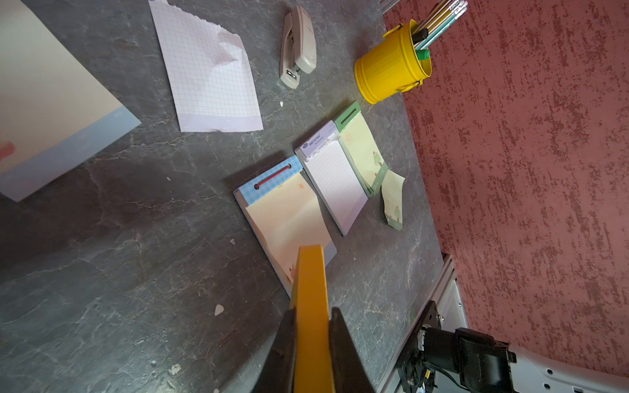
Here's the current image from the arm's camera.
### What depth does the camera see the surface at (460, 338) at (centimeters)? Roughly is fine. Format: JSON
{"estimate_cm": 38}

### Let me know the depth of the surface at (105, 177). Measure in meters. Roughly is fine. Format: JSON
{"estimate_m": 0.17}

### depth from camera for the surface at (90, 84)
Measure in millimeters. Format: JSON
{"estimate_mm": 169}

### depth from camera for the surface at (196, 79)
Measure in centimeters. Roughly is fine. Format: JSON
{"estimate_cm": 22}

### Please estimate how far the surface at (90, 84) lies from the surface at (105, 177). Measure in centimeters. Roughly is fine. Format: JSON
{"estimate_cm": 7}

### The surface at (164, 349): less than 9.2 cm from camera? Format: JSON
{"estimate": false}

